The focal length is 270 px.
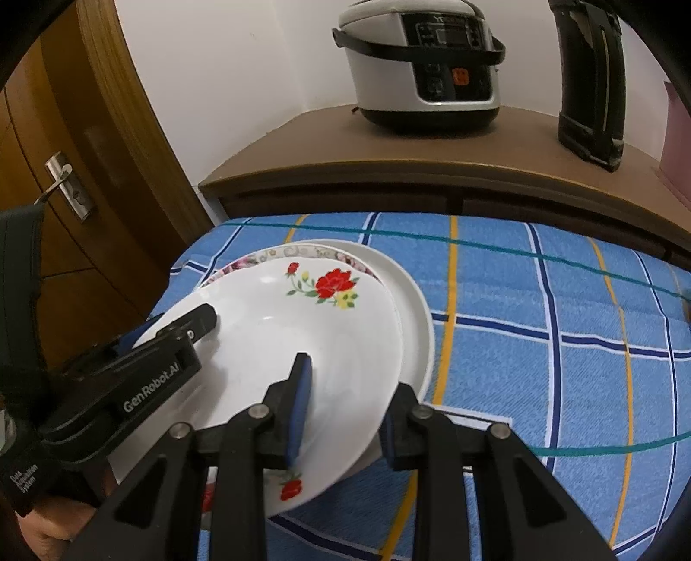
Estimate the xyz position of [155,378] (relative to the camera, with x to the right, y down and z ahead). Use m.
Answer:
(-0.073, 0.033, 0.085)

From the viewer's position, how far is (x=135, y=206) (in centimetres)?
32.8

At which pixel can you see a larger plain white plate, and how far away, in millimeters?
(414, 301), 174 millimeters

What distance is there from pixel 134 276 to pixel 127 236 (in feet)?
0.29

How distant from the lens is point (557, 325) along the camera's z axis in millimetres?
138

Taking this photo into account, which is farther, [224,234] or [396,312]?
[224,234]

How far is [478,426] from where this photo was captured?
11.9cm

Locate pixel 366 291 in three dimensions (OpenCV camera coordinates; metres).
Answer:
(0.015, -0.002, 0.135)

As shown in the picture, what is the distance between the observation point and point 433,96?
220 mm

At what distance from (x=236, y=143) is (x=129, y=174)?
0.21 metres

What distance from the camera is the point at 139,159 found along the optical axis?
0.811ft

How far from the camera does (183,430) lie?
0.06 meters

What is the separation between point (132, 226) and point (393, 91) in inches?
19.47

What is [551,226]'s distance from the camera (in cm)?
21.4

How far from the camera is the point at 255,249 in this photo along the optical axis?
266 mm

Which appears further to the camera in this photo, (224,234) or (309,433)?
(224,234)

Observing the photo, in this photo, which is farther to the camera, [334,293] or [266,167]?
[266,167]

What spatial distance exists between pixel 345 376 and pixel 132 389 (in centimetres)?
9.0
